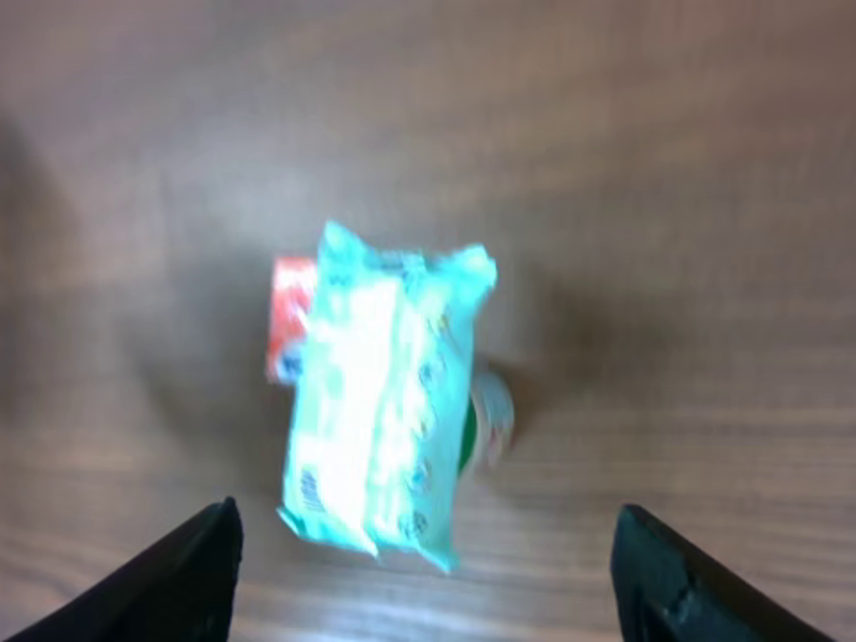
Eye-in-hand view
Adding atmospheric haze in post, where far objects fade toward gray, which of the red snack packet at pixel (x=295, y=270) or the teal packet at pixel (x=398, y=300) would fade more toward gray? the red snack packet
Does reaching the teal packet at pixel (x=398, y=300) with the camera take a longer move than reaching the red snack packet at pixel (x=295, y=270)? no
